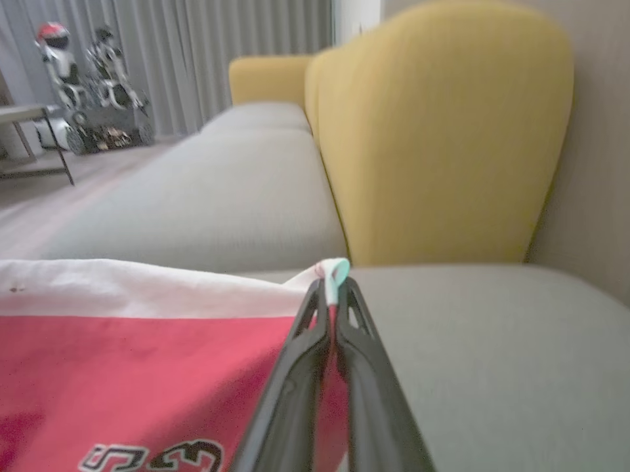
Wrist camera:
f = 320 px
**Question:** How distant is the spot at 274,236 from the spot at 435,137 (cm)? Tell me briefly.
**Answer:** About 30.6 cm apart.

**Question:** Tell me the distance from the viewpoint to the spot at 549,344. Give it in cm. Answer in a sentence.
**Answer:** Its depth is about 27.5 cm.

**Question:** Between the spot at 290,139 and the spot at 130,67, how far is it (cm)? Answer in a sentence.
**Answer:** I'd say 295.6 cm.

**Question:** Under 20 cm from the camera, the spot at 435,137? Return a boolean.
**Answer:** False

